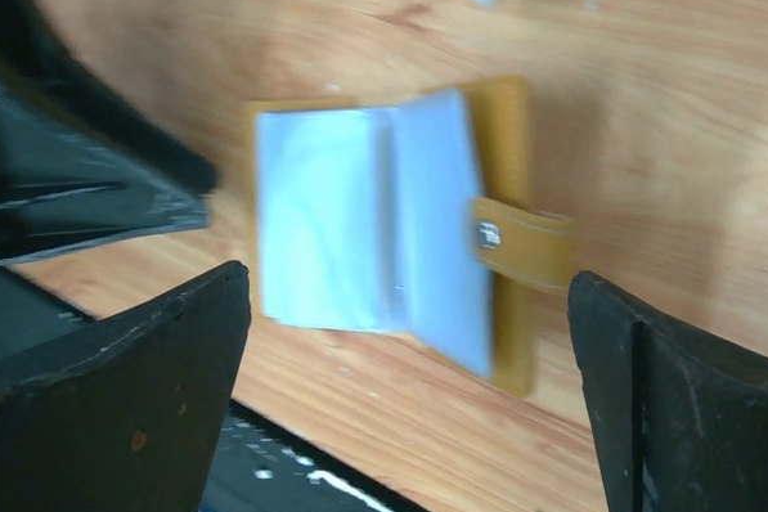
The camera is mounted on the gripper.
Operator: How far the fingers are from the card holder located at (402, 245)? Answer in centimetres. Format: JSON
Robot: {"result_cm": 6.9}
